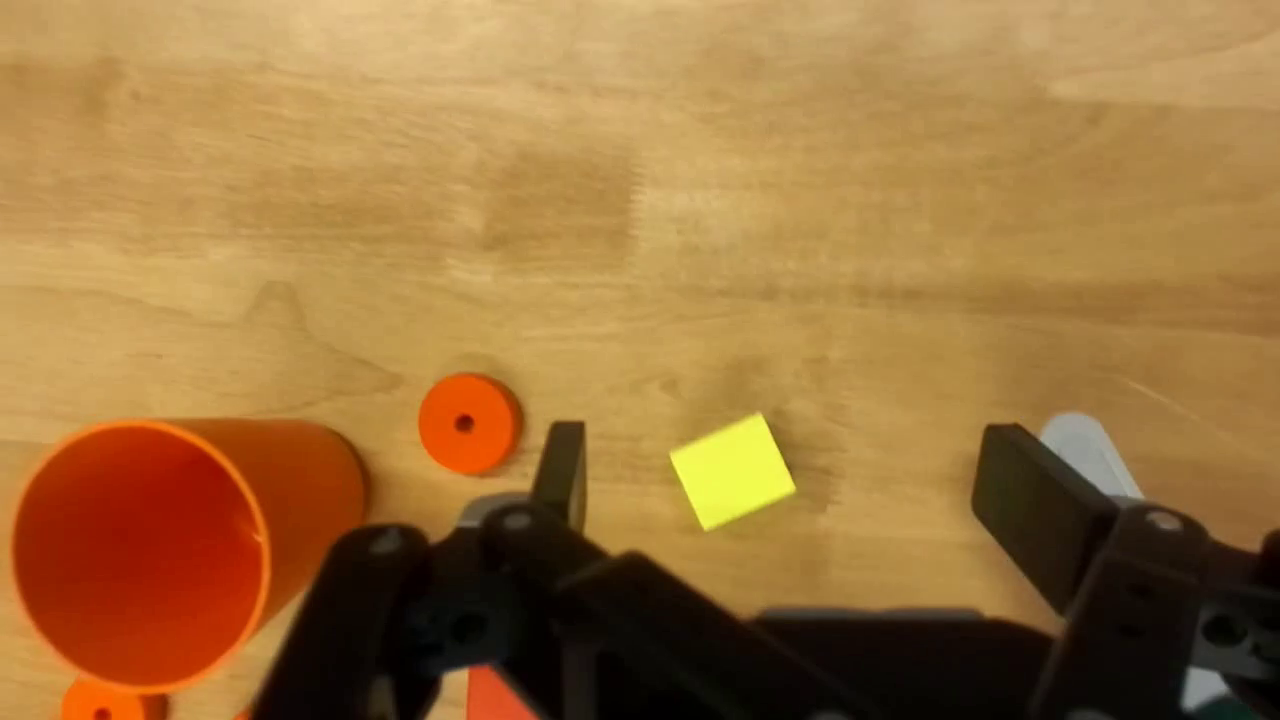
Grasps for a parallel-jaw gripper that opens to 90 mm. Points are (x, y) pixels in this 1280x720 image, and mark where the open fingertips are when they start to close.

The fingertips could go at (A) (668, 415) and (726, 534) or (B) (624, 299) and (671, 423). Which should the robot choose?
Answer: A

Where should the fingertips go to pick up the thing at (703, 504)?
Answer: [[659, 492], [801, 429]]

